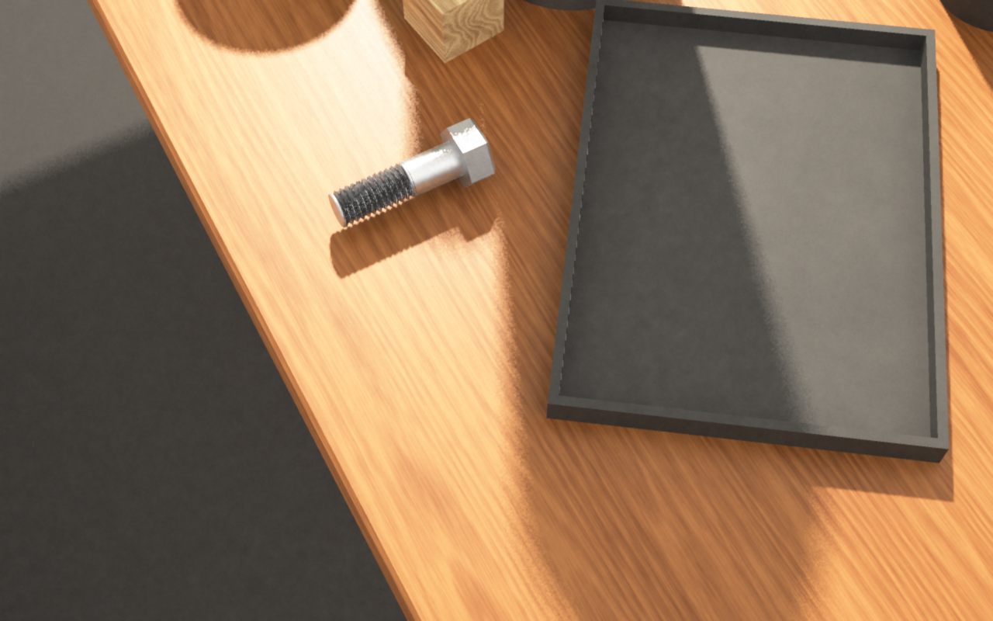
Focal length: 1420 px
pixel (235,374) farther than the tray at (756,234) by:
831 millimetres
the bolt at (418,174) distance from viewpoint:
579 millimetres
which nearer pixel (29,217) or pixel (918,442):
pixel (918,442)
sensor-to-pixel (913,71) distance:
625 millimetres
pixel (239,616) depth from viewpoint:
1293 millimetres
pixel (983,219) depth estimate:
591 millimetres
